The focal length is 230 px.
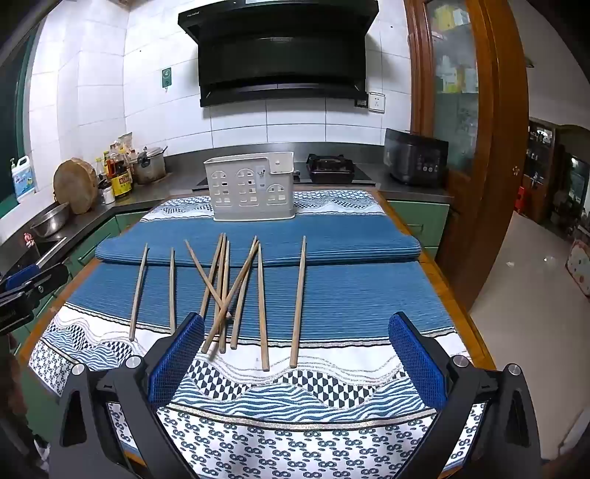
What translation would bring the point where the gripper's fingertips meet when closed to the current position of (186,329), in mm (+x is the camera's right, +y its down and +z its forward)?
(-50, -1, -39)

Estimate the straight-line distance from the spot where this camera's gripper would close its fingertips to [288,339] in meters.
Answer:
0.135

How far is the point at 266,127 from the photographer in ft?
3.700

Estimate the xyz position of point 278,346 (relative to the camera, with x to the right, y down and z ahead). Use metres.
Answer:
(-0.018, 0.108, 0.240)

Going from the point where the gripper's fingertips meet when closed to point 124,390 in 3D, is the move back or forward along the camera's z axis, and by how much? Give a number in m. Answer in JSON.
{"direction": "back", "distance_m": 0.083}

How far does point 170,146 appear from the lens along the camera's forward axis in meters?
1.155

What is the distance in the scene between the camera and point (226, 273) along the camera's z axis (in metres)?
0.338

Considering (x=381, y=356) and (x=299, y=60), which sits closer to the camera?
(x=381, y=356)

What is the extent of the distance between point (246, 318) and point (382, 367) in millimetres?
175

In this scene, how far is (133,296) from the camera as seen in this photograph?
0.304 m

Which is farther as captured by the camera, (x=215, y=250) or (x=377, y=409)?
(x=215, y=250)

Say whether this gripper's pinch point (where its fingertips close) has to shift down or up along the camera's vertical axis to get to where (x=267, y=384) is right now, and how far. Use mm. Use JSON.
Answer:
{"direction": "down", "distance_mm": 98}

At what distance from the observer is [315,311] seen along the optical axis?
11.20 inches

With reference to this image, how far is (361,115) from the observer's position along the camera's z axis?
3.521 ft

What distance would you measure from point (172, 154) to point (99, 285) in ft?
3.793

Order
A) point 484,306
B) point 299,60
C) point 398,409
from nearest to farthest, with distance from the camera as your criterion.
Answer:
point 398,409 → point 299,60 → point 484,306

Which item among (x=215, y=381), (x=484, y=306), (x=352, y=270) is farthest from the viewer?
(x=484, y=306)

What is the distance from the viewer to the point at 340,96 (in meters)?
0.972

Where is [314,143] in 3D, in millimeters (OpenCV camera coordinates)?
(114, -592, 1155)

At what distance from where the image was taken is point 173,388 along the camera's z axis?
0.223 feet

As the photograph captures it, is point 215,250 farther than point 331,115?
No

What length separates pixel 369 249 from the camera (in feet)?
1.192

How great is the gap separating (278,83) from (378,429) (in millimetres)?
1323

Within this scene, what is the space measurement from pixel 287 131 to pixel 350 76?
0.476 meters

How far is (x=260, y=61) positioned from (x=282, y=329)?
121.5 centimetres

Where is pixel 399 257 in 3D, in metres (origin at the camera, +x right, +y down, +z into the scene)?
(0.181, 0.011, 0.361)

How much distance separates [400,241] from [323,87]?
1016mm
